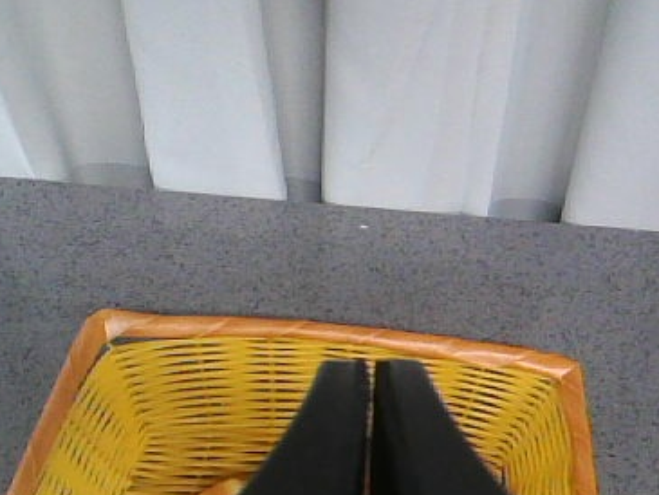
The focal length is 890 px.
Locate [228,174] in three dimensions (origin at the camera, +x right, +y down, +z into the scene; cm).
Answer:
(-7.4, -5.4, 65.3)

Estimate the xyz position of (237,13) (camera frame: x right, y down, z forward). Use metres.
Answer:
(-0.056, -0.141, 0.535)

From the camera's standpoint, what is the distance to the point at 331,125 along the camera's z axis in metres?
0.610

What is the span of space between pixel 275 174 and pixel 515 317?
0.653ft

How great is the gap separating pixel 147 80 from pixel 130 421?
0.227 meters

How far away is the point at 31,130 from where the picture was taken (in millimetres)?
652

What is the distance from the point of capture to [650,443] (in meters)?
0.543

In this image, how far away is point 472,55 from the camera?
554 mm

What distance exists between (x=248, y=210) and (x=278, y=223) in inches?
1.05

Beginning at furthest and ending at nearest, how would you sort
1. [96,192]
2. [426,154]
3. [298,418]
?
[96,192]
[426,154]
[298,418]

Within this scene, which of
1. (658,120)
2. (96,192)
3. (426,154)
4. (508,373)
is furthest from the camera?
(96,192)

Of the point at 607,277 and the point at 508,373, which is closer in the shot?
the point at 508,373

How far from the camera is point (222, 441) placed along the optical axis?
1.726 ft

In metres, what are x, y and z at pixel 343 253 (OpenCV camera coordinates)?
(0.010, 0.004, 0.637)

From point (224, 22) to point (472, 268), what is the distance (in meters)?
0.241

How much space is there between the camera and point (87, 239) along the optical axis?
25.38 inches

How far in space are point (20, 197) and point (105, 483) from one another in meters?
0.263

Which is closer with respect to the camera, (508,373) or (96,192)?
(508,373)

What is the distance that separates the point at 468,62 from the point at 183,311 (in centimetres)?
25.0

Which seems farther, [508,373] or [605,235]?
[605,235]

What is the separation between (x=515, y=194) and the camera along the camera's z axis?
2.255 ft

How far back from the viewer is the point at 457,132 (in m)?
0.606

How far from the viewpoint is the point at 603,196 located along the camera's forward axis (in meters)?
0.637
